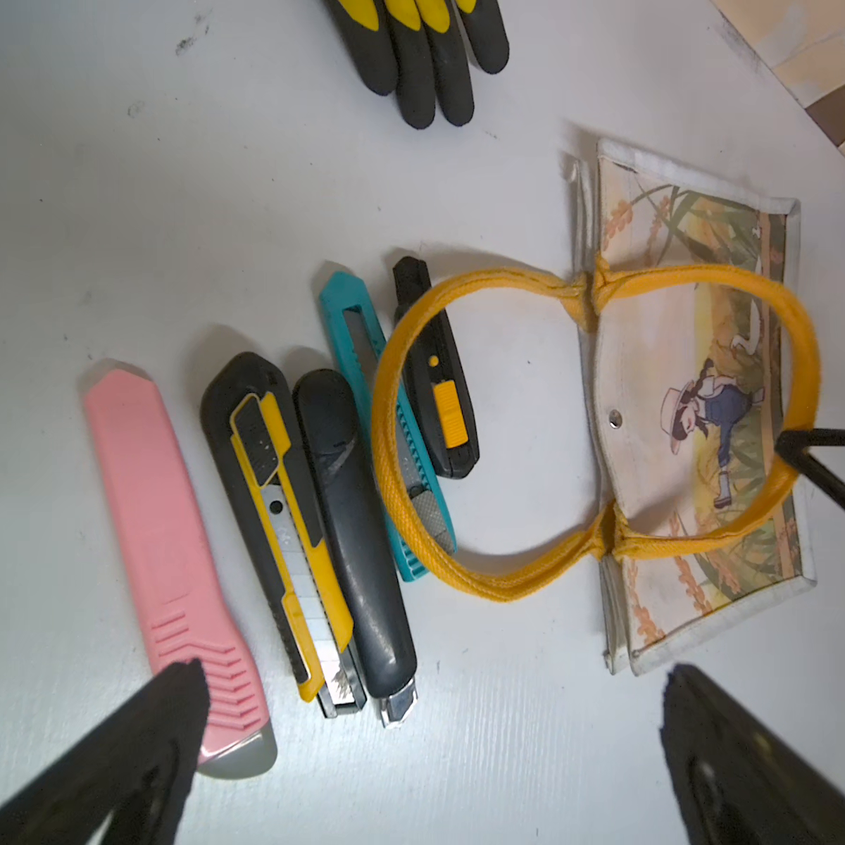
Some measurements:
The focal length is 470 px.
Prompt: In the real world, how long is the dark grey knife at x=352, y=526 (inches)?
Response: 6.4 in

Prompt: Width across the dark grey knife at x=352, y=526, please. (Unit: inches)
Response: 1.1 in

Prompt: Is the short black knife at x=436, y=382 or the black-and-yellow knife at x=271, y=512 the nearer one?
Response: the black-and-yellow knife

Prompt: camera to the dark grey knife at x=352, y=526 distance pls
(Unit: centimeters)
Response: 21.0 cm

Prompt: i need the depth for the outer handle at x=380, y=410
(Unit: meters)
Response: 0.217 m

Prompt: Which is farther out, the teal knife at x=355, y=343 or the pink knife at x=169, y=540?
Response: the teal knife

